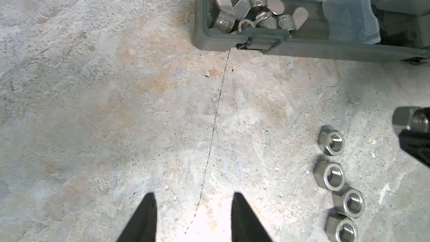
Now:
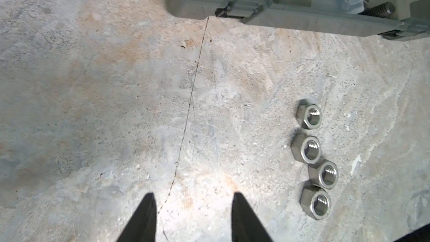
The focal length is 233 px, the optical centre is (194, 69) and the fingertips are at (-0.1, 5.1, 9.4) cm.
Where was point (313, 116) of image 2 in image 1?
[335, 142]
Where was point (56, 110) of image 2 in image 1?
[97, 134]
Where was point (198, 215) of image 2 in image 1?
[222, 237]
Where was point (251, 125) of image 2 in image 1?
[272, 151]
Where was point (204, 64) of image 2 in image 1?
[226, 92]
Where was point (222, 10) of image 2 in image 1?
[242, 44]
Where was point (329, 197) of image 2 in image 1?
[356, 227]
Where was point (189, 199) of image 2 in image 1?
[214, 221]
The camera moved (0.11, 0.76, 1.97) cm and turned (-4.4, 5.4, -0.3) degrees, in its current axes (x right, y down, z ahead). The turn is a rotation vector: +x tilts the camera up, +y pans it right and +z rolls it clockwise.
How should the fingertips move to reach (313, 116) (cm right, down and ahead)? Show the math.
In image 1: (335, 142)
Lens distortion: small
With the camera's turn undone = (335, 142) rotated by (4.4, -5.4, 0.3) degrees = (304, 120)
Shift in x = 304 - 313 = -9 px, too small to triangulate
Depth by eye: about 22.7 cm
Right of the camera: about 11.7 cm
Down from the camera: about 4.3 cm
From the fingertips = (right, down, depth) - fingertips = (11.7, 4.3, 22.7) - (-0.1, 5.1, 9.4) = (11.8, -0.8, 13.3) cm
Is that point where the fingertips would close? no
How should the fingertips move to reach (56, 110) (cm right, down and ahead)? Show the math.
In image 1: (97, 134)
Lens distortion: small
With the camera's turn undone = (97, 134) rotated by (4.4, -5.4, 0.3) degrees = (72, 117)
Shift in x = 72 - 56 = 16 px
Pixels from centre = 72 - 194 = -122 px
Depth = (focal length * move right - pixels from centre * move ahead) / shift = (233 * 0.11 - (-122) * 1.97) / 16 = (25.63 - (-240.34)) / 16 = 265.97 / 16 = 16.6 cm
Right of the camera: about -9.8 cm
Down from the camera: about 2.7 cm
From the fingertips = (right, down, depth) - fingertips = (-9.8, 2.7, 16.6) - (-0.1, 5.1, 9.4) = (-9.7, -2.4, 7.2) cm
Is that point where the fingertips would close? no
